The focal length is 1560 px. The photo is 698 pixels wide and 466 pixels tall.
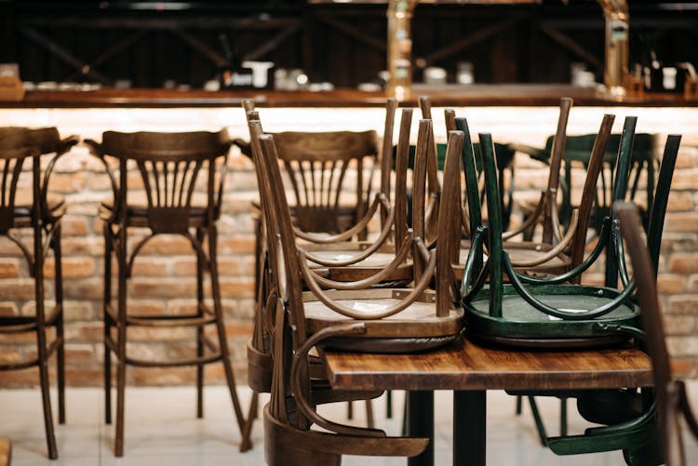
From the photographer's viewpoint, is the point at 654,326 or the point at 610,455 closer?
the point at 654,326

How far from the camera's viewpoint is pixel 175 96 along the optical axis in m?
6.44

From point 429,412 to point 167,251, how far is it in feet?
8.43

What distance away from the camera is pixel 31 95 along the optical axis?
6403 millimetres

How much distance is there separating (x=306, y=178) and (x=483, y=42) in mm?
4709

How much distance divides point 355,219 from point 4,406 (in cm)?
154

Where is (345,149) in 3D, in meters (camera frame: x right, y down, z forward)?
(-0.01, -0.27, 5.08)

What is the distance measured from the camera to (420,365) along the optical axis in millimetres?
2579

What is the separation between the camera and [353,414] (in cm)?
562

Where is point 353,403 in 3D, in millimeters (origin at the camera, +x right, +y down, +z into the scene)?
(15, 623, 5713)

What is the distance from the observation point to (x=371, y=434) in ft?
8.69

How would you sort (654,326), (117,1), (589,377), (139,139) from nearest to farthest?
(654,326), (589,377), (139,139), (117,1)

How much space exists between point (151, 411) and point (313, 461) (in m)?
3.10

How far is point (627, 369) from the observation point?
2.52m

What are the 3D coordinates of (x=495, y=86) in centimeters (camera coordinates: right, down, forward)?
(78, -78, 830)

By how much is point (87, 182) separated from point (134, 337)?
65 centimetres

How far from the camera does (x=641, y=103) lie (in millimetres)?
6057

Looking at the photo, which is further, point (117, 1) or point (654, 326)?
point (117, 1)

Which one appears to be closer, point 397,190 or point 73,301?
point 397,190

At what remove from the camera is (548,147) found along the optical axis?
4807mm

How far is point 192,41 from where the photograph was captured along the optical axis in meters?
10.6

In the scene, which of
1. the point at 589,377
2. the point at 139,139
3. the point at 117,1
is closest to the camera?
the point at 589,377

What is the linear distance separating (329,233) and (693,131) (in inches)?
68.2
